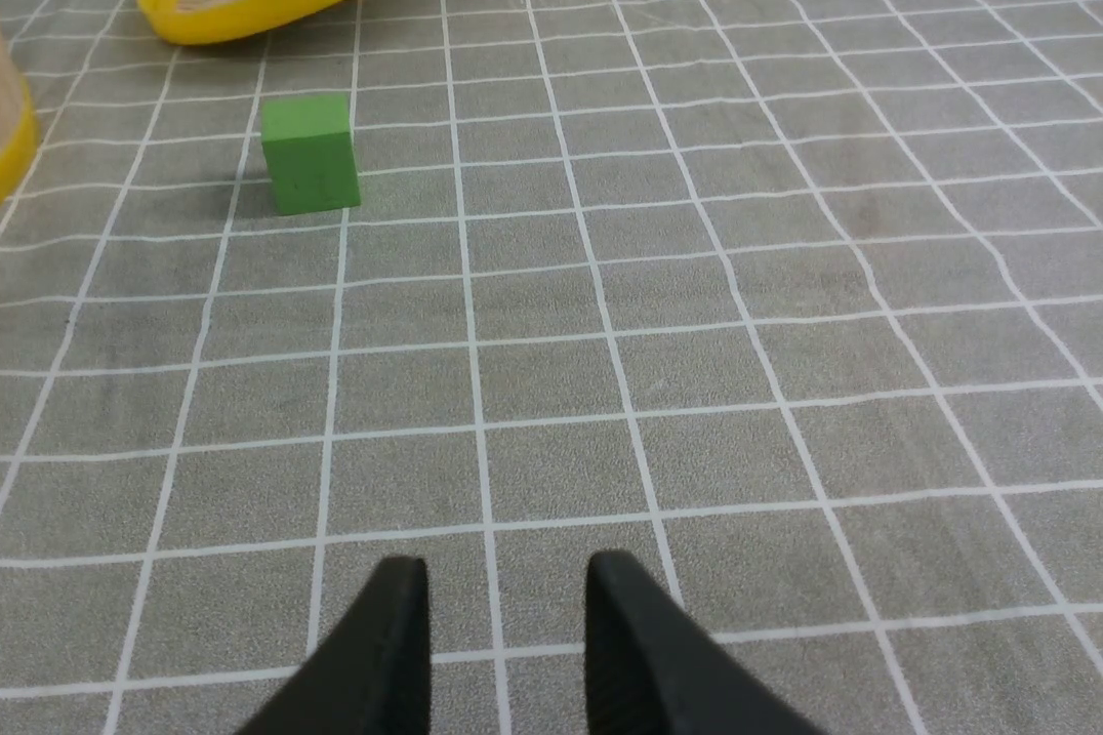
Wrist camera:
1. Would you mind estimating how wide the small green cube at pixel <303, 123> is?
about 0.03 metres
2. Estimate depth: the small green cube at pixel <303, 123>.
about 0.35 metres
